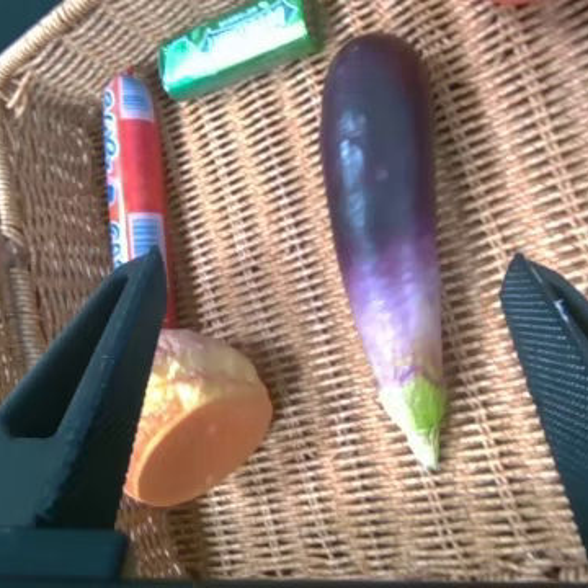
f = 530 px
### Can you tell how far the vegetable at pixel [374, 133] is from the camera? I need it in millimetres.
It's about 199 mm away.

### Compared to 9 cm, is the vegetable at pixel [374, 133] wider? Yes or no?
No.

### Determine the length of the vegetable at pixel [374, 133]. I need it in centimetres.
That's around 15.0 cm.

